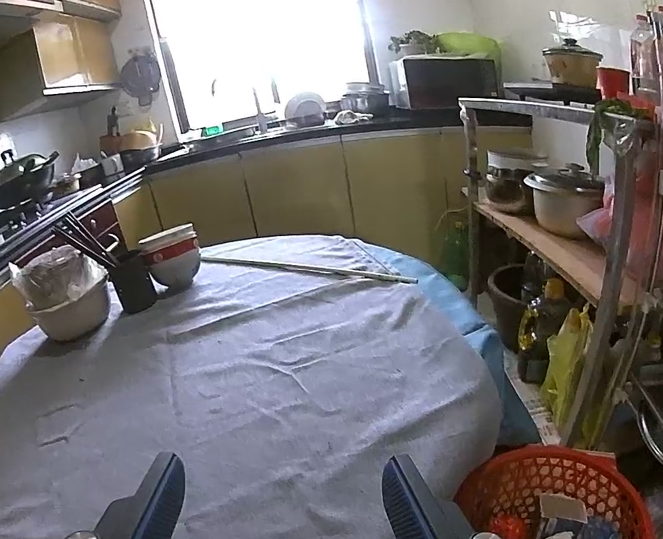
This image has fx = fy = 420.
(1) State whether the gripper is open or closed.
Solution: The gripper is open.
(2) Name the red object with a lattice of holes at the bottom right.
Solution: A plastic basket
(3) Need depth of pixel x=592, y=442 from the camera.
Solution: About 65.0 cm from the camera.
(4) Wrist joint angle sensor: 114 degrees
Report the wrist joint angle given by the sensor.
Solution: The wrist joint angle is 114 degrees.
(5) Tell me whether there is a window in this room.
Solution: Yes, there is.
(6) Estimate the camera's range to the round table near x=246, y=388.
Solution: Looks like 47.7 cm.
